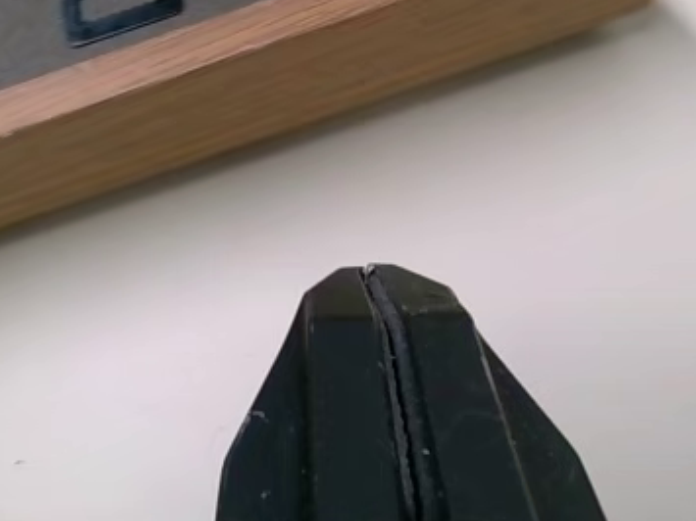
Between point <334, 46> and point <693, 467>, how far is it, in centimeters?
Point <693, 467> and point <334, 46> are 7.7 cm apart.

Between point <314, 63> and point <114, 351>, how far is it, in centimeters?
Point <114, 351> and point <314, 63> are 5.5 cm apart.

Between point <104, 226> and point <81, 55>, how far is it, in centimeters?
Point <81, 55> and point <104, 226> are 2.9 cm apart.

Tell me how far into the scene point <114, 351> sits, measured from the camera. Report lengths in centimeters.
The z-distance from the camera to point <114, 351> is 11.9 cm.

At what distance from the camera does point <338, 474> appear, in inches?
Relative to the camera, point <338, 474> sits at a depth of 2.5 in.

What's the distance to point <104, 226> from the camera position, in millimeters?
The range from the camera to point <104, 226> is 129 mm.

